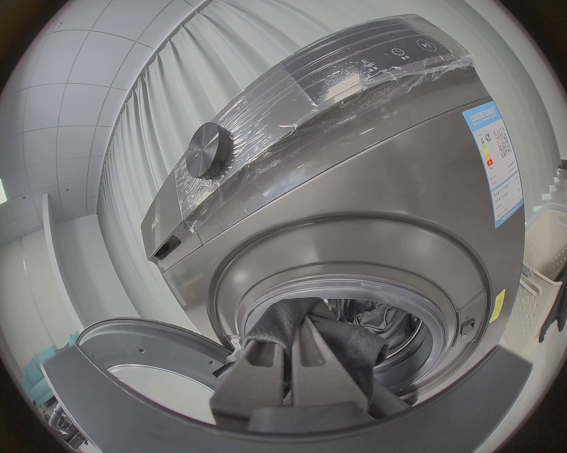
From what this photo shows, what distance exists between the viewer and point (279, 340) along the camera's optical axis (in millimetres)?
62

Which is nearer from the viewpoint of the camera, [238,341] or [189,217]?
[189,217]

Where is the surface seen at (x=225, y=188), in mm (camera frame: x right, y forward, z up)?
(-57, 143, 38)

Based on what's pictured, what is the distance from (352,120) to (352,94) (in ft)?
0.07

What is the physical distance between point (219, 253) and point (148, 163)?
4.368 feet

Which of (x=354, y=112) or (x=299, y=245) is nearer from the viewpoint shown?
(x=354, y=112)

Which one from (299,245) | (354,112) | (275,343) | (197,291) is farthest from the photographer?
(197,291)

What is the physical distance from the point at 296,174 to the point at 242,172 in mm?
50

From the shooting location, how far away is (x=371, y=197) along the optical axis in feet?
0.35

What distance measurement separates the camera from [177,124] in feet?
2.44

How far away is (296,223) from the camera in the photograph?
0.14 metres

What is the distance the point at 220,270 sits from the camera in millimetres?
196

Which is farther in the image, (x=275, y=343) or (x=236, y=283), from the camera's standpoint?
(x=236, y=283)

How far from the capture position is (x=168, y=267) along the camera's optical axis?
9.78 inches

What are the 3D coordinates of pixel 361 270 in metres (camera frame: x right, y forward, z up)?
(0.075, 0.137, -0.043)

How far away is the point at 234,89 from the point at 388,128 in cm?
90.9

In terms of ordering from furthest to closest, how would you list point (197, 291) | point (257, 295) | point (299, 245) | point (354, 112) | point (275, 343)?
1. point (197, 291)
2. point (257, 295)
3. point (299, 245)
4. point (354, 112)
5. point (275, 343)

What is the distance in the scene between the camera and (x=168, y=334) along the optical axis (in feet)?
0.62

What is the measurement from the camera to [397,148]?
0.297ft

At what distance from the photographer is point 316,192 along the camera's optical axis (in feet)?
0.40

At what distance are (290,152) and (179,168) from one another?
158 mm

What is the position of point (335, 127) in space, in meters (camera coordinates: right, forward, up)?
(0.039, 0.100, 0.075)

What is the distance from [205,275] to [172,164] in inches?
38.53
